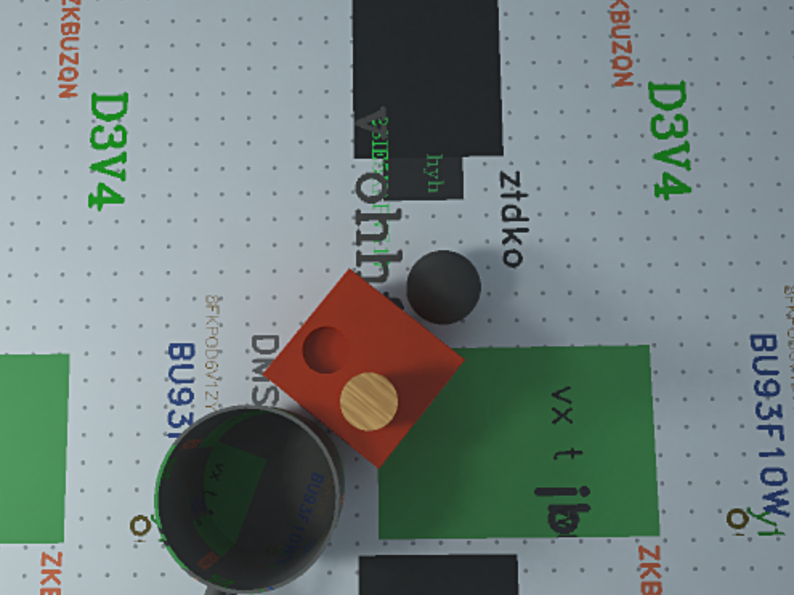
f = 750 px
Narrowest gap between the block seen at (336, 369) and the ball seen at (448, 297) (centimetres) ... 1.0 cm
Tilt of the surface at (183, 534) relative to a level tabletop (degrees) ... 89°
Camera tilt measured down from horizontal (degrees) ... 81°
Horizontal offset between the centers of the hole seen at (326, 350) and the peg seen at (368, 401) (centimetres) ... 3.4 cm
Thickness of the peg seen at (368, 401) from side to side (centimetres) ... 2.5 cm
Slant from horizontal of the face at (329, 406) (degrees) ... 0°
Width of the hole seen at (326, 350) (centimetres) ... 2.4 cm
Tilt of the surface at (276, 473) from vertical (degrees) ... 90°
